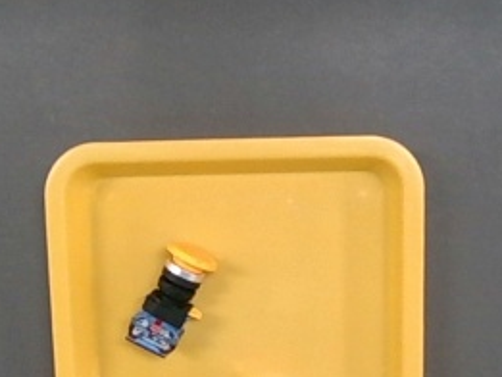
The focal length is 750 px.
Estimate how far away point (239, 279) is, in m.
0.553
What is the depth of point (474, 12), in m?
0.519
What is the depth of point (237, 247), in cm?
55.0
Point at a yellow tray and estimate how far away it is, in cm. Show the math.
Pixel: (310, 224)
Edges: (56, 364), (422, 364)
Size in the image = 422 − 56 = 366 px
True size ≈ 26.3 cm
Distance from the camera = focal length × true size ÷ size in the image = 750 × 26.3 ÷ 366 = 53.9 cm
